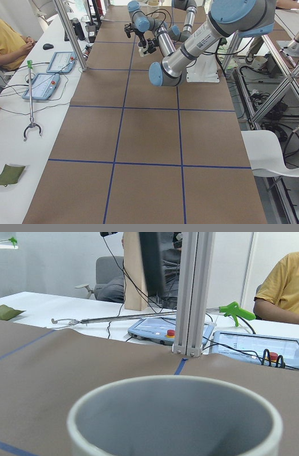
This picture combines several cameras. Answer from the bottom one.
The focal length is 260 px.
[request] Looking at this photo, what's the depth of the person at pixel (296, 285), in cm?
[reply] 136.7 centimetres.
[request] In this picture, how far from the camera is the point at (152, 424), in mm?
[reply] 136 millimetres.
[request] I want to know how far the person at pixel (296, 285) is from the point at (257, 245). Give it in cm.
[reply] 98.1 centimetres.
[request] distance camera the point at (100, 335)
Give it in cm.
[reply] 100.7 centimetres.
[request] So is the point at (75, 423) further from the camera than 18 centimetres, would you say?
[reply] No.
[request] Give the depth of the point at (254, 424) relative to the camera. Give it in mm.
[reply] 126 millimetres.
